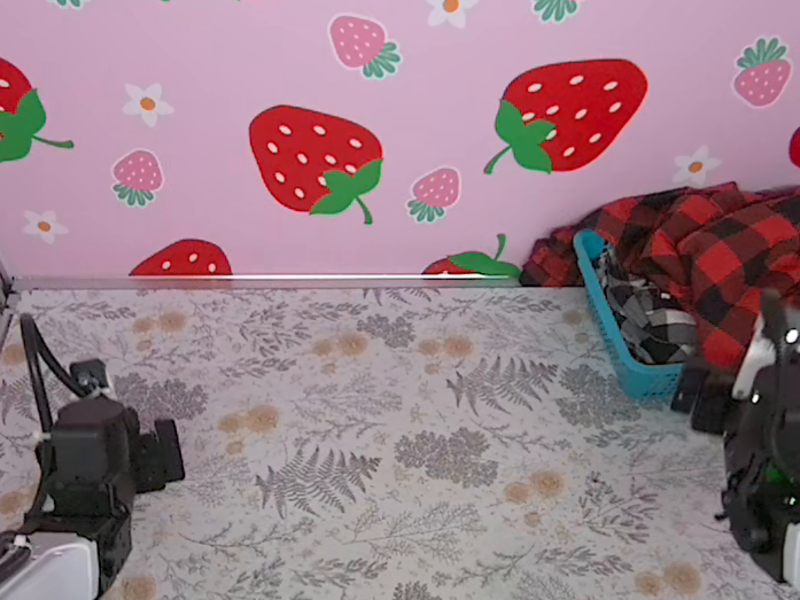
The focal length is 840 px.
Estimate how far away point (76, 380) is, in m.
0.79
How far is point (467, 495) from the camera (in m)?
1.02
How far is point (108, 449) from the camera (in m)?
0.73
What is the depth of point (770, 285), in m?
1.01
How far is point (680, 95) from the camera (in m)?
1.05
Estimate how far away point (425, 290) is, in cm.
123.4
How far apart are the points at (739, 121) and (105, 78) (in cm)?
80.0
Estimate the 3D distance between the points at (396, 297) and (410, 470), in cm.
29.2
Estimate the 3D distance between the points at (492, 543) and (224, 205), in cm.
58.5
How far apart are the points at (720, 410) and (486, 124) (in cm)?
47.8
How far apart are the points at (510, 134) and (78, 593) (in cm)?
76.9
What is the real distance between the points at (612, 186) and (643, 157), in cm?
5.4
